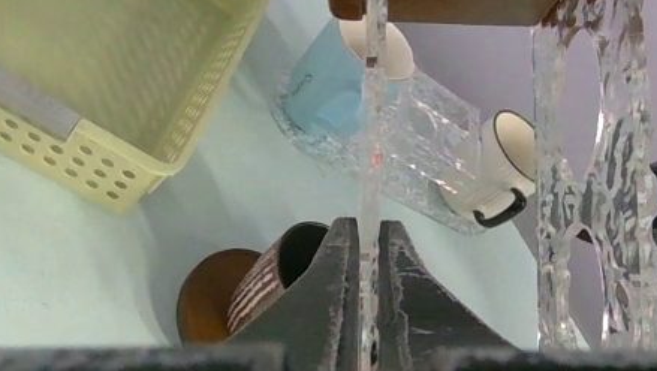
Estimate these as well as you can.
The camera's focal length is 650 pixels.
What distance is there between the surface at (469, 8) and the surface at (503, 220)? ~0.479 metres.
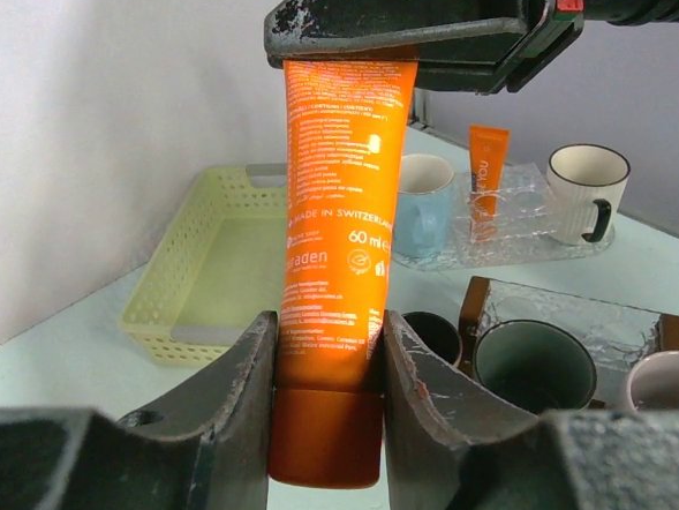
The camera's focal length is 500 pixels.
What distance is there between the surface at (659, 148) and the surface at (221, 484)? ~0.765 metres.
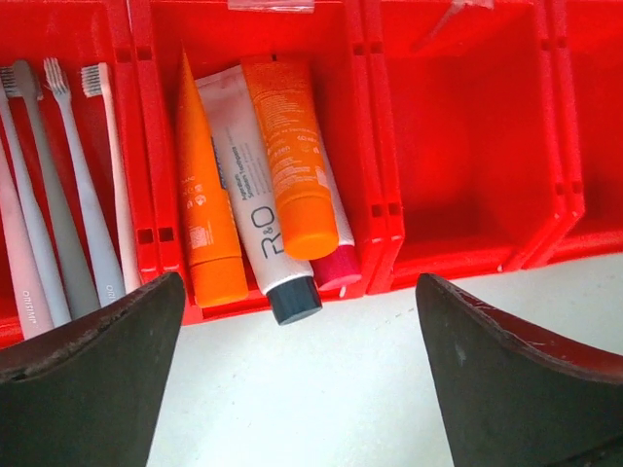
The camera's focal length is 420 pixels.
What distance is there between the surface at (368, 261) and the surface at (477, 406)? ~0.149 metres.
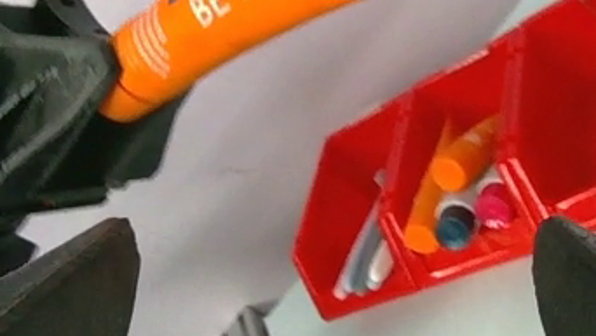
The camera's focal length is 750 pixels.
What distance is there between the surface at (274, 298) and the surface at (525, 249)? ~0.413 metres.
